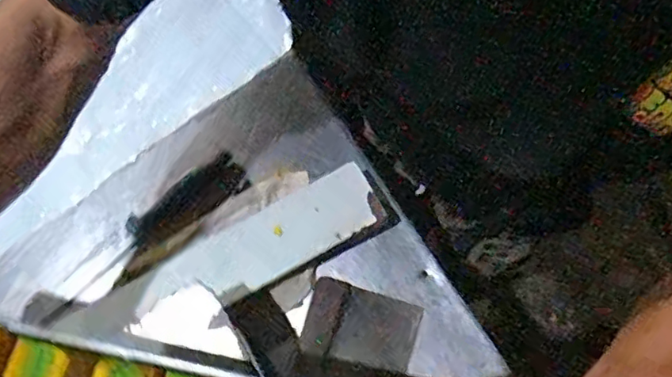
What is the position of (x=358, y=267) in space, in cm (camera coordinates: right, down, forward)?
(2.4, 8.4, 60.1)

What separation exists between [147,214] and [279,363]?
21.5cm

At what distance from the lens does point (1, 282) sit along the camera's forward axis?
1.953 ft

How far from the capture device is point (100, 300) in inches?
22.95

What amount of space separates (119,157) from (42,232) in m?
0.115

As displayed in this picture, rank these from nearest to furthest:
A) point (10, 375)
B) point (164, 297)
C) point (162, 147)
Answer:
1. point (10, 375)
2. point (164, 297)
3. point (162, 147)

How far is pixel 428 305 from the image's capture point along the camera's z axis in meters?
0.594

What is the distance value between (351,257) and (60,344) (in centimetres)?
29.2

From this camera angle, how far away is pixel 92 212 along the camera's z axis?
0.621 m

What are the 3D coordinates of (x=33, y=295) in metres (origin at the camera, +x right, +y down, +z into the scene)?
(-0.317, 0.113, 0.593)

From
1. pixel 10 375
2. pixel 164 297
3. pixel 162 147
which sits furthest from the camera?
pixel 162 147

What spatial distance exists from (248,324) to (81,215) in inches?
8.95

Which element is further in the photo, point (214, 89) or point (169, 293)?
point (214, 89)

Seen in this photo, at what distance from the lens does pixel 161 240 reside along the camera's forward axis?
60.1 centimetres

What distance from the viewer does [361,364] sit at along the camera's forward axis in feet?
1.888

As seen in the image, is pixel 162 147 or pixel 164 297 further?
pixel 162 147

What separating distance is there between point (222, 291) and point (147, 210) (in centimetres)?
13.7

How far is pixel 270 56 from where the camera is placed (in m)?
0.668

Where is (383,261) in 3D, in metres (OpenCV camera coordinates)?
(0.051, 0.078, 0.604)

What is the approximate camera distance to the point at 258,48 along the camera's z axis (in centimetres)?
66.8

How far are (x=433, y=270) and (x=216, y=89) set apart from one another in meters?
0.322

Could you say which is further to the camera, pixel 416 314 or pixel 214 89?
pixel 214 89

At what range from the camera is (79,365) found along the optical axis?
0.402 metres
